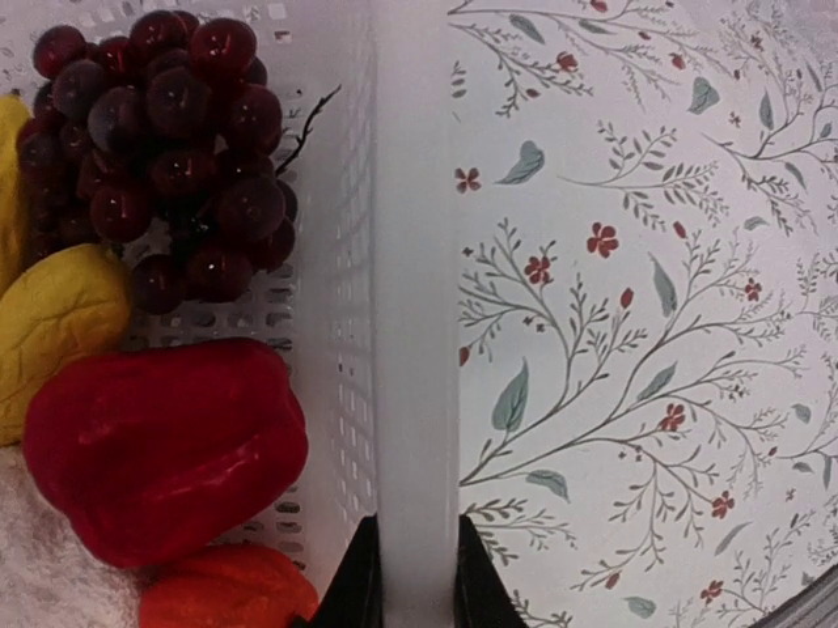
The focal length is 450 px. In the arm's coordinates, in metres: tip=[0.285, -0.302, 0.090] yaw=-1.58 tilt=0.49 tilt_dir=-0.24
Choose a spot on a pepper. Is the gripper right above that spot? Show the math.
Pepper: at (159, 448)
Where the gripper would land: (391, 440)
Error right in the picture ≈ -0.068 m
Error up in the picture ≈ 0.014 m
Picture right, in the arm's axes = (cos(yaw), sin(yaw)) = (cos(-1.58), sin(-1.58)) = (-0.009, -1.000)
Picture up, in the arm's axes = (-sin(yaw), cos(yaw)) = (1.000, -0.009)
Move = error right × picture right + error up × picture up = -0.068 × (-0.009, -1.000) + 0.014 × (1.000, -0.009) = (0.015, 0.068) m
Target = tip + move = (0.285, -0.302) + (0.015, 0.068) = (0.300, -0.234) m
Distance to move = √(0.015² + 0.068²) = 0.070 m
Lined up (within 0.02 m)? 0.070 ≥ 0.02, so no
